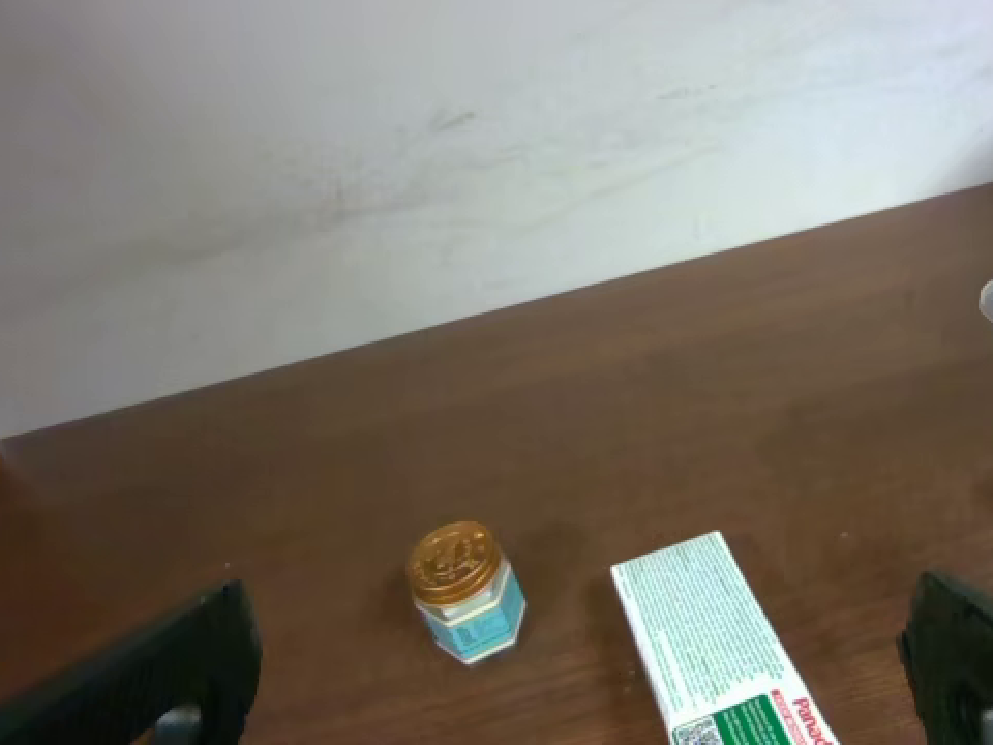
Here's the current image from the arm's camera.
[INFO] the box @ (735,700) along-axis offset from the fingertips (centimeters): 8.0
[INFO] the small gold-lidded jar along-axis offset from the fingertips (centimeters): 14.4
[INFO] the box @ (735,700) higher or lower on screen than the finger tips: lower
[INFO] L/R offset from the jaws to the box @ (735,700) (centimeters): right by 5.0
